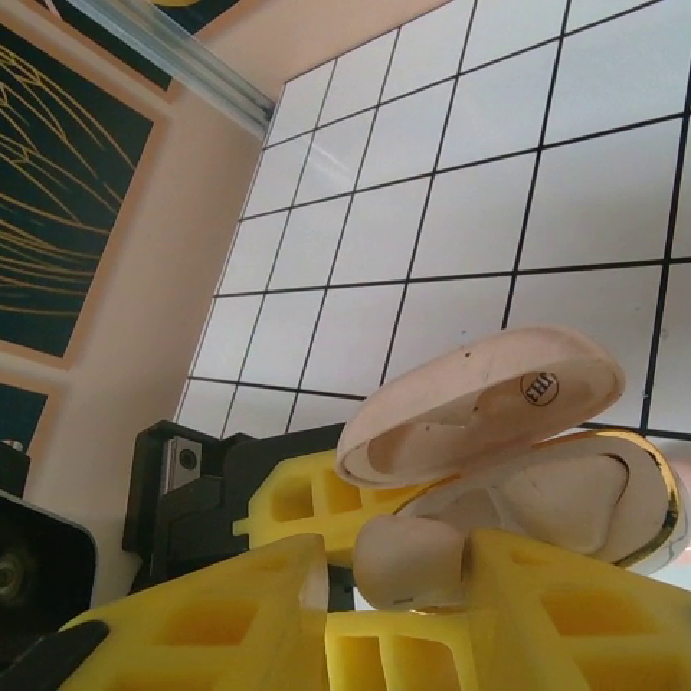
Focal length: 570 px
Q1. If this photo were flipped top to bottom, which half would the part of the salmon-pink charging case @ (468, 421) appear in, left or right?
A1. right

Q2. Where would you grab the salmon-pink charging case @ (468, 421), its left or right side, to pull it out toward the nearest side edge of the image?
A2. right

